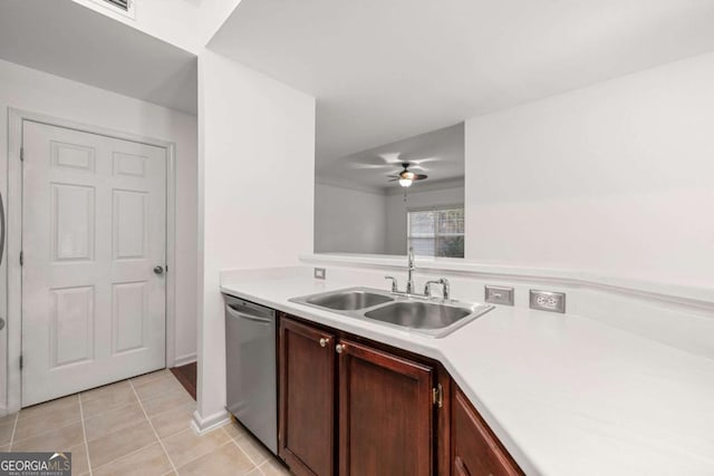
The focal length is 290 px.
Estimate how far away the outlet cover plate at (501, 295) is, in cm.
139.5
